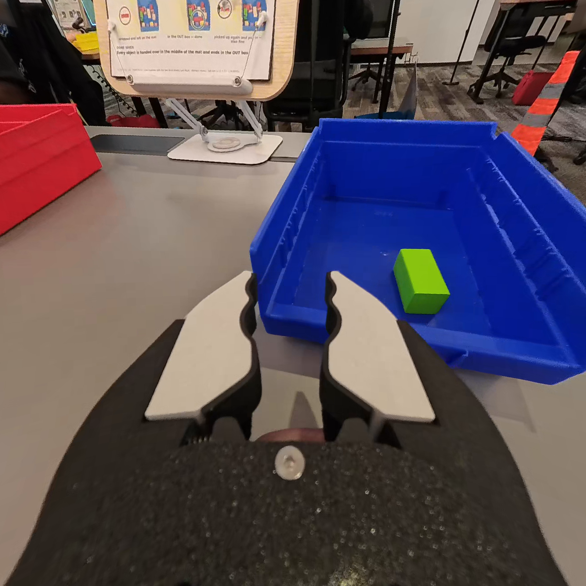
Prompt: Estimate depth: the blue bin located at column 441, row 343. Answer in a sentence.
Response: The camera is 162 mm from the blue bin located at column 441, row 343.

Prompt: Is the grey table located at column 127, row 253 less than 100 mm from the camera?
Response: no

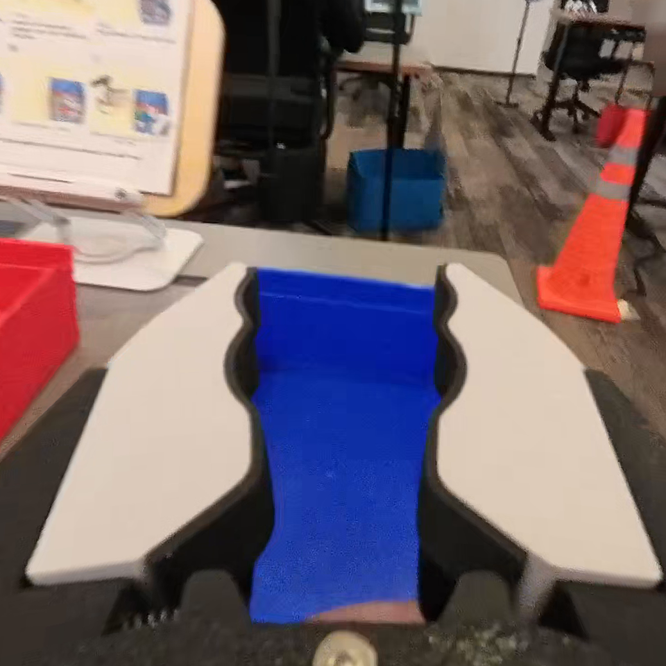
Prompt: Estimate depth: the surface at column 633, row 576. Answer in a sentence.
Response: The camera is 61 mm from the surface at column 633, row 576.

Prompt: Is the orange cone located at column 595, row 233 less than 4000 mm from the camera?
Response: yes

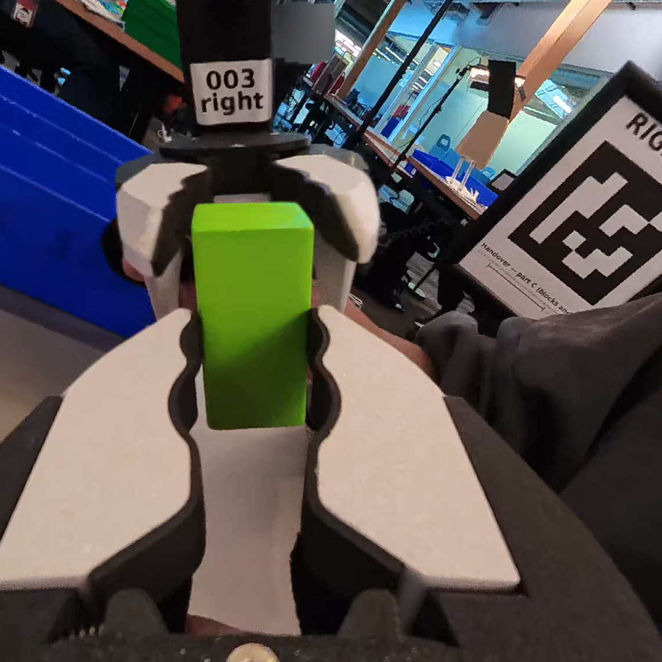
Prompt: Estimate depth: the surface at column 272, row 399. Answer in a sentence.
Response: The camera is 137 mm from the surface at column 272, row 399.

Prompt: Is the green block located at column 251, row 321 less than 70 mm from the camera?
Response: no

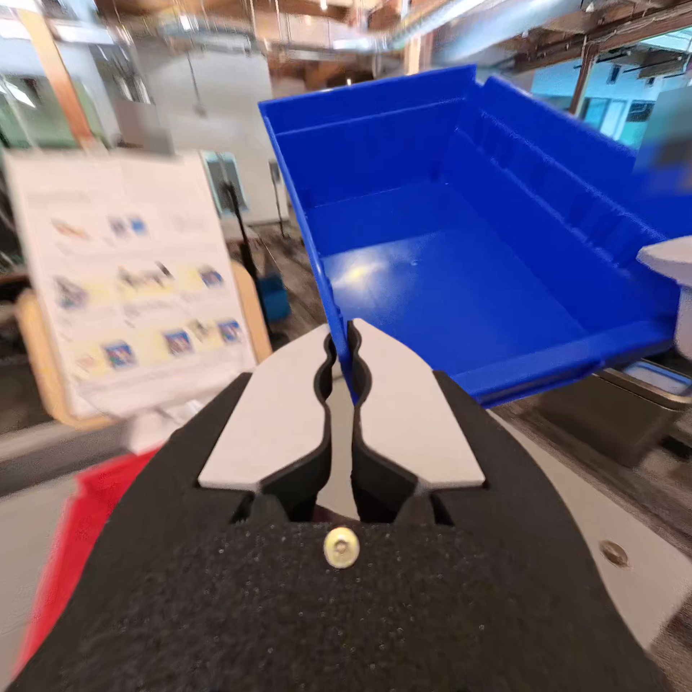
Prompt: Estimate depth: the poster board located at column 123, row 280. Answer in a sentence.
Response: The camera is 485 mm from the poster board located at column 123, row 280.

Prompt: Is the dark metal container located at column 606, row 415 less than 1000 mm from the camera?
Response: no

